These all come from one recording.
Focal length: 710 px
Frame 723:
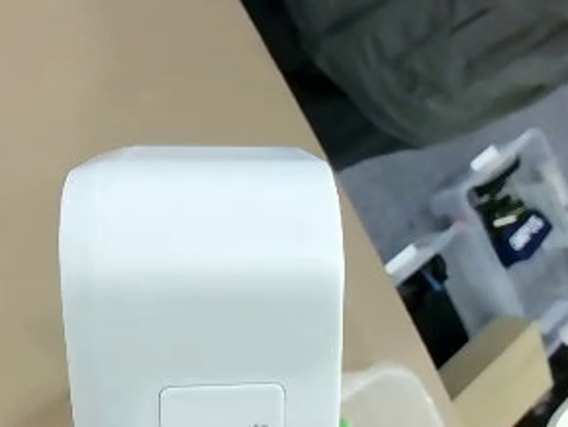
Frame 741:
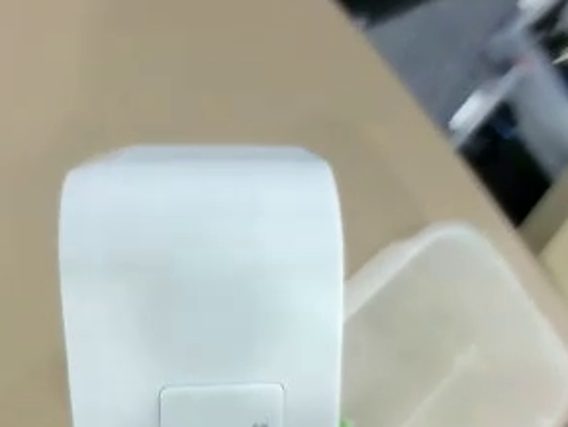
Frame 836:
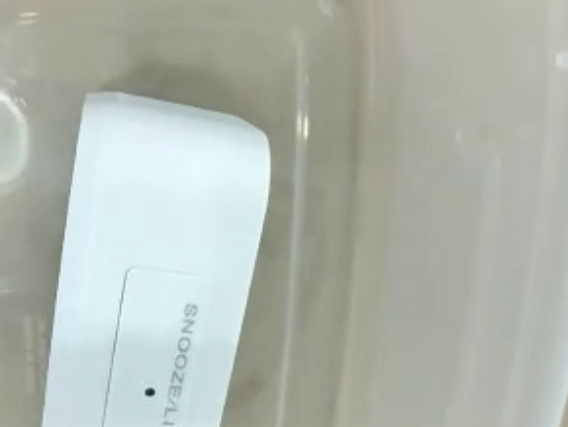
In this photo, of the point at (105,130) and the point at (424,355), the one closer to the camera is the point at (105,130).
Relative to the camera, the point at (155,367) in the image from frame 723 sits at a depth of 4in.
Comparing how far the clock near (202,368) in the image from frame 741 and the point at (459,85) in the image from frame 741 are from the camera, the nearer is the clock near (202,368) in the image from frame 741.
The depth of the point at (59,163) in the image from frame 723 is 24in.
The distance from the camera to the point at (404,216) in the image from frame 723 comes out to 75in.
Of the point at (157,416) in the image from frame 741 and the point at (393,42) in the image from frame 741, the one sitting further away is the point at (393,42) in the image from frame 741.
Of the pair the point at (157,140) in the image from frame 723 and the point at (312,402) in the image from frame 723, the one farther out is the point at (157,140) in the image from frame 723.
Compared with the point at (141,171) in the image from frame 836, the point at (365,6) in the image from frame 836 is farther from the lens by 2in.
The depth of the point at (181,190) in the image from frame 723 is 4in.
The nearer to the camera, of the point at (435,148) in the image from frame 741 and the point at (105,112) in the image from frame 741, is the point at (105,112) in the image from frame 741.
